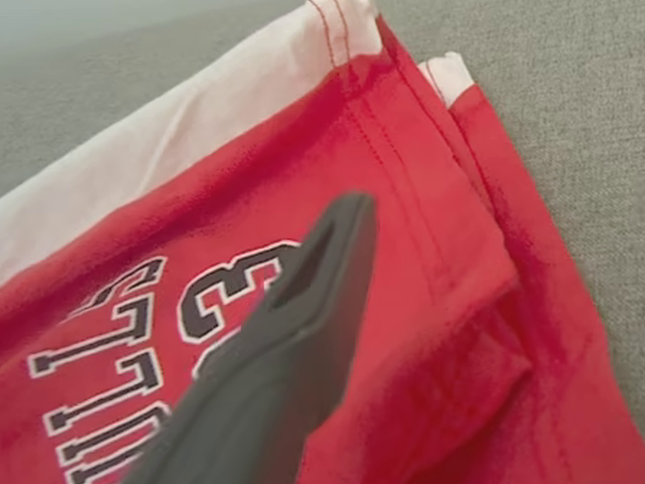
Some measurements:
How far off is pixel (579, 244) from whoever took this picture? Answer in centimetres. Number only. 16.1
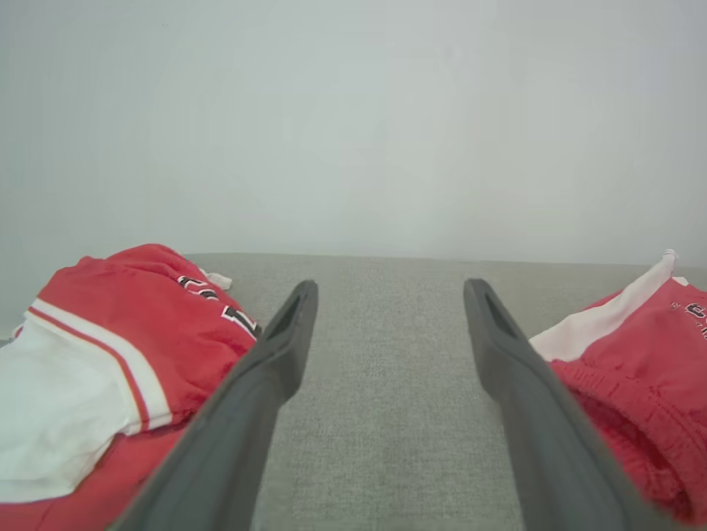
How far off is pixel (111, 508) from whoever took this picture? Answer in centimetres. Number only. 16.7
